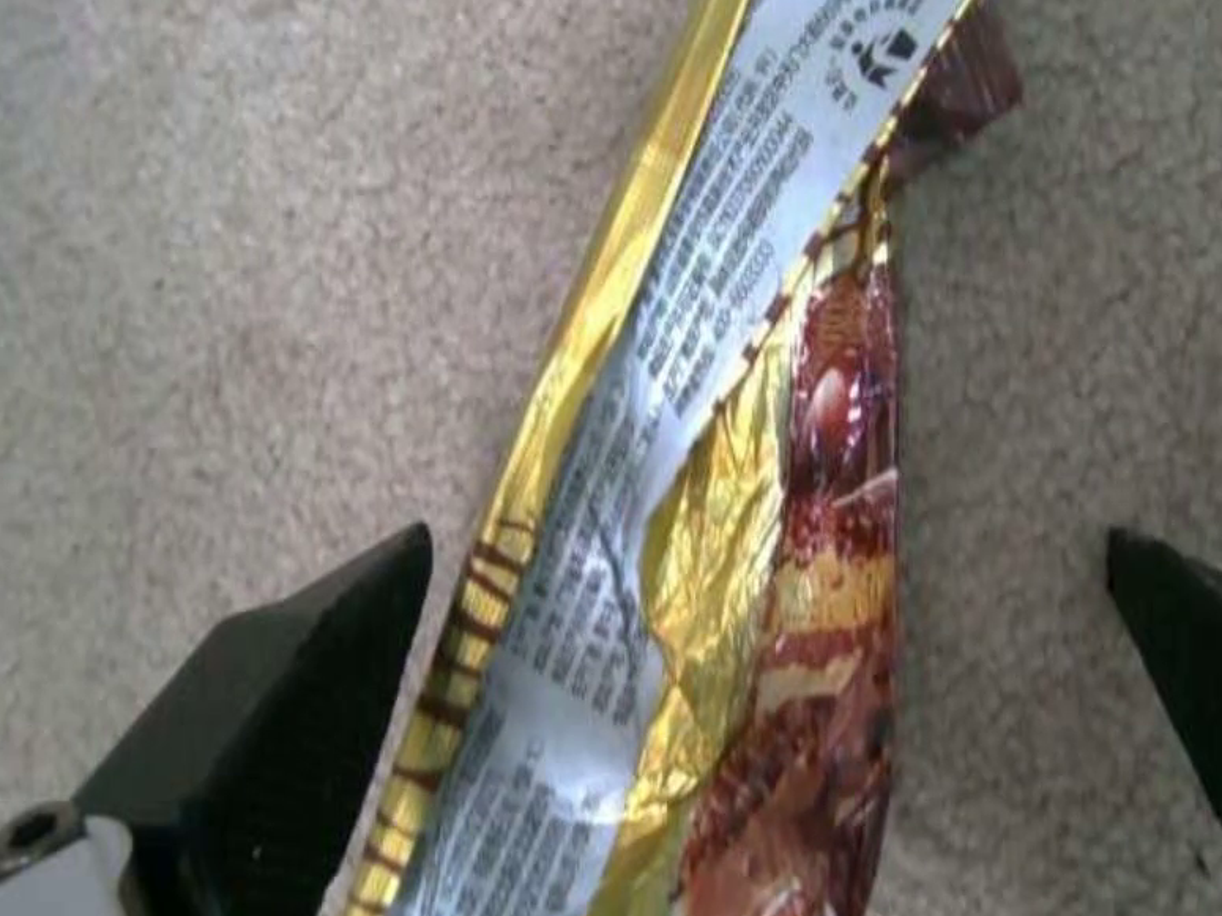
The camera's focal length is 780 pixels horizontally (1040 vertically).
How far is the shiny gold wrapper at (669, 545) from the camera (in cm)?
11.5
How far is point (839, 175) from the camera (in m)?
0.108
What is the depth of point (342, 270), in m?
0.151
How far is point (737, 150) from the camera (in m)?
0.113
